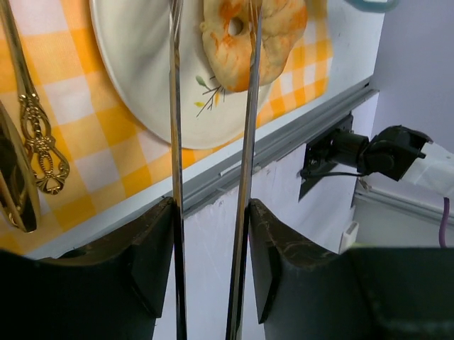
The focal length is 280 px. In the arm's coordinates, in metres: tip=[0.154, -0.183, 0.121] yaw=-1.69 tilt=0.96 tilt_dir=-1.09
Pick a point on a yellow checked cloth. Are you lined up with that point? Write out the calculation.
Yellow checked cloth: at (117, 159)
Going straight down, the gripper lands at: (114, 161)
Offset right in the picture: about 0.002 m
Offset up in the picture: about 0.001 m
Picture right, in the arm's axes = (cos(yaw), sin(yaw)) = (cos(-1.69), sin(-1.69)) = (-0.119, -0.993)
Picture up, in the arm's axes = (-sin(yaw), cos(yaw)) = (0.993, -0.119)
Move = offset right * picture right + offset up * picture up = 0.002 * (-0.119, -0.993) + 0.001 * (0.993, -0.119) = (0.001, -0.002) m
New position = tip + move = (0.154, -0.183) + (0.001, -0.002) = (0.155, -0.185) m
Distance to move = sqrt(0.001^2 + (-0.002)^2) = 0.002 m
Lined up (within 0.02 m)? 0.002 < 0.02, so yes
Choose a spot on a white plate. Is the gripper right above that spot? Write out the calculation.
White plate: at (131, 27)
Going straight down, the gripper lands at: (114, 161)
Offset right in the picture: about 0.023 m
Offset up in the picture: about 0.090 m
Picture right, in the arm's axes = (cos(yaw), sin(yaw)) = (cos(-1.69), sin(-1.69)) = (-0.119, -0.993)
Picture up, in the arm's axes = (-sin(yaw), cos(yaw)) = (0.993, -0.119)
Move = offset right * picture right + offset up * picture up = 0.023 * (-0.119, -0.993) + 0.090 * (0.993, -0.119) = (0.087, -0.034) m
New position = tip + move = (0.154, -0.183) + (0.087, -0.034) = (0.241, -0.217) m
Distance to move = sqrt(0.087^2 + (-0.034)^2) = 0.093 m
Lined up (within 0.02 m)? 0.093 >= 0.02, so no
